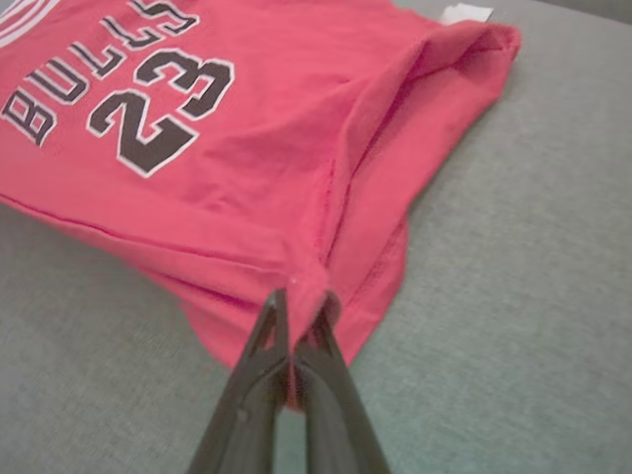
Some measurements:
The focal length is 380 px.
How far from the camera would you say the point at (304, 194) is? Along the camera's viewing axis, the point at (304, 194) is 201 mm out.
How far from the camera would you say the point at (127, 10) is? Along the camera's viewing axis, the point at (127, 10) is 291 mm out.
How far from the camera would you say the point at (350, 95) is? Along the camera's viewing axis, the point at (350, 95) is 219 mm out.
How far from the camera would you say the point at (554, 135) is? Along the camera's viewing axis, the point at (554, 135) is 225 mm out.
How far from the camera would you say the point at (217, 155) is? Along the camera's viewing axis, the point at (217, 155) is 208 mm out.
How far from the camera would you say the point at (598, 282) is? Along the camera's viewing axis, the point at (598, 282) is 180 mm out.
